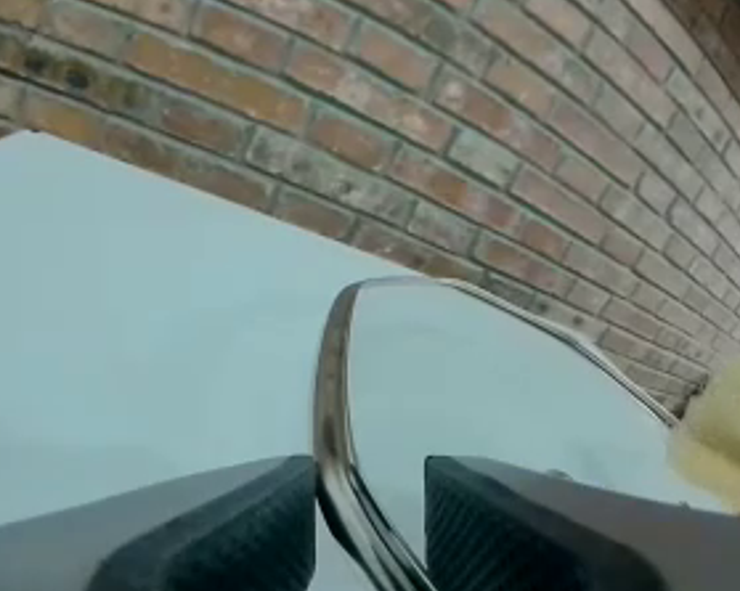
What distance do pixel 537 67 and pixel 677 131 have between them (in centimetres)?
33.2

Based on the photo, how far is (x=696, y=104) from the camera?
0.56 meters

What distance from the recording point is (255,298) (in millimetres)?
283

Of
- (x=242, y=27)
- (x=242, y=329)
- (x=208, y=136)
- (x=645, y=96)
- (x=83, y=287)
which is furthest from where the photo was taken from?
(x=645, y=96)

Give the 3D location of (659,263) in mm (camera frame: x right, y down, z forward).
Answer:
(602, -58, 729)

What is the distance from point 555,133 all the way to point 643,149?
0.20m

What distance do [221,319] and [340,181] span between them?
32.3 centimetres

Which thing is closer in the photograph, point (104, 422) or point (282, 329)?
point (104, 422)

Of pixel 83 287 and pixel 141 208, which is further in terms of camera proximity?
pixel 141 208

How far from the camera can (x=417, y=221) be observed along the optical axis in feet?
1.87

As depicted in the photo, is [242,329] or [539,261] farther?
[539,261]

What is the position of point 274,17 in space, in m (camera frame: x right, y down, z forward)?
(-0.111, -0.321, 0.393)

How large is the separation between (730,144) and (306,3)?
33.03 inches

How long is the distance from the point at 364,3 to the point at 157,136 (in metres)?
0.30

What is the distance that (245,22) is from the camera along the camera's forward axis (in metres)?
0.39

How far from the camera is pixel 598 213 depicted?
2.069ft

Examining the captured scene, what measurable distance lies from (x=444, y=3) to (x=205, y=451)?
526 millimetres

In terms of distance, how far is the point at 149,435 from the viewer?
15.6 centimetres

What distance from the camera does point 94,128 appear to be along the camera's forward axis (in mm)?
411

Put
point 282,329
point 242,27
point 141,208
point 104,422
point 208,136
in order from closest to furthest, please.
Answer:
point 104,422 < point 282,329 < point 141,208 < point 242,27 < point 208,136

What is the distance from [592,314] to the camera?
0.76 m

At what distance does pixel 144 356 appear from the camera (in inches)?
7.42

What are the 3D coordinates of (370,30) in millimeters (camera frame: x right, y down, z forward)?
(0, -319, 422)
